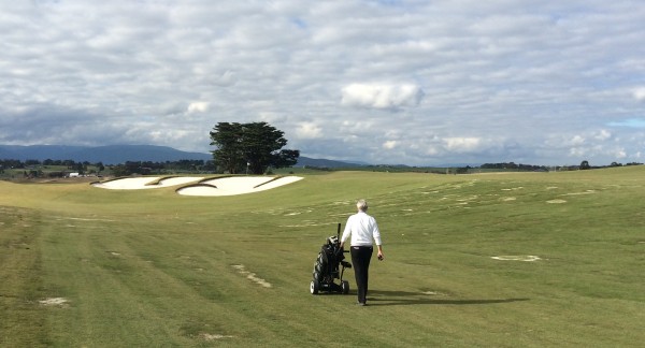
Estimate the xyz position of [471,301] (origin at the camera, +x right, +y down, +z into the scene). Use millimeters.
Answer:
(4102, 3510, 15023)

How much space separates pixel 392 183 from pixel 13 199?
52.1 metres

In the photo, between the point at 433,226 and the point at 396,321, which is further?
the point at 433,226

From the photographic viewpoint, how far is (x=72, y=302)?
12305 millimetres

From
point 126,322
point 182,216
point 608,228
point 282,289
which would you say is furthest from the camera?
point 182,216

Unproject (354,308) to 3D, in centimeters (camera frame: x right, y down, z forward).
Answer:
(78, 332, 1344)

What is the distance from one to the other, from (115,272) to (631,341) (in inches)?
549

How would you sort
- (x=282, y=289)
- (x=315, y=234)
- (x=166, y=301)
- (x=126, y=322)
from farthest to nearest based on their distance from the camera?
(x=315, y=234) → (x=282, y=289) → (x=166, y=301) → (x=126, y=322)

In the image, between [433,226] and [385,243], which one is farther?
[433,226]

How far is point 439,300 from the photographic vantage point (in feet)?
49.2

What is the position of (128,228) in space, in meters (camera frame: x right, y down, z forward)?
(-12.41, 3.47, 34.88)

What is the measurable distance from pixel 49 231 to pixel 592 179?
175ft

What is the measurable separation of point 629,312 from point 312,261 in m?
11.9

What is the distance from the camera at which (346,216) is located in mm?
44438

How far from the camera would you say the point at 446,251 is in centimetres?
2638

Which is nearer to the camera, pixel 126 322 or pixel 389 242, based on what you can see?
pixel 126 322

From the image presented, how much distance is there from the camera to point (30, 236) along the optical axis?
2498cm

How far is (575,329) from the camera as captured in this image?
471 inches

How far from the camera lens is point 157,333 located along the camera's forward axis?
1010 cm

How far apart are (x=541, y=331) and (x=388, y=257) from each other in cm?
1319

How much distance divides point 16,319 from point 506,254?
824 inches

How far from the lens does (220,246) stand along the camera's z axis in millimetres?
26547

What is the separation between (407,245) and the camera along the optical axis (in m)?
29.4
